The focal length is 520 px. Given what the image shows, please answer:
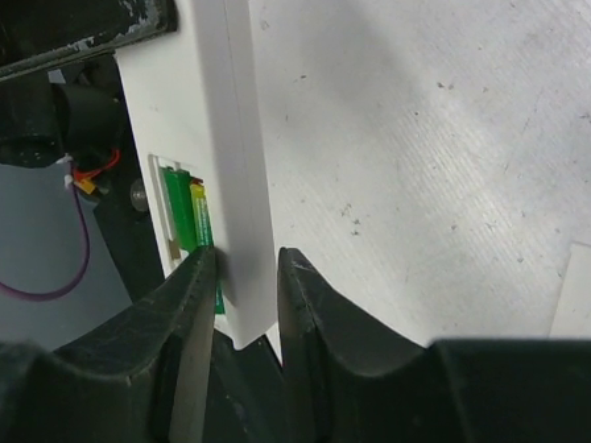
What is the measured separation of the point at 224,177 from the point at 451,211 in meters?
0.21

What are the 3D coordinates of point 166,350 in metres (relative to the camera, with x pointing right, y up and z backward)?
(-0.019, -0.019, -0.078)

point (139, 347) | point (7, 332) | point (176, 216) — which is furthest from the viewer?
point (7, 332)

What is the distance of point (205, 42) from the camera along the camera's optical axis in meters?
0.12

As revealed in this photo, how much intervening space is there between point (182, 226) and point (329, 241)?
223mm

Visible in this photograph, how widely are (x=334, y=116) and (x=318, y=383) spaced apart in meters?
0.29

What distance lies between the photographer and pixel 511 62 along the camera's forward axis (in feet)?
0.93

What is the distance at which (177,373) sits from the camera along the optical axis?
83mm

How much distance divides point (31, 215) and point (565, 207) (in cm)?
57.4

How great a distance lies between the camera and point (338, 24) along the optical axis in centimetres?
34.1

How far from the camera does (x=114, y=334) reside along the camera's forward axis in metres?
0.08

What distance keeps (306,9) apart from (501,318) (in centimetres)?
23.4

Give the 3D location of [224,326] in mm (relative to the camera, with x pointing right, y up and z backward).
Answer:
(-21, -32, -158)

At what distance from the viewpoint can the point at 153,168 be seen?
15.1cm

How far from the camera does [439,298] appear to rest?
1.067 feet

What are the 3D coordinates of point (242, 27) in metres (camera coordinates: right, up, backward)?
(-0.013, 0.047, -0.123)

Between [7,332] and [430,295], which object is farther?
[7,332]

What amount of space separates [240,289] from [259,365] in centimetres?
28.6

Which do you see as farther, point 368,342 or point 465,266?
point 465,266

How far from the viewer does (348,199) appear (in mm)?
354

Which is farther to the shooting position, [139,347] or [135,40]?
[135,40]

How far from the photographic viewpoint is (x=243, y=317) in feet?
0.51

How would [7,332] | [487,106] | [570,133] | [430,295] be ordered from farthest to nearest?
[7,332]
[430,295]
[487,106]
[570,133]
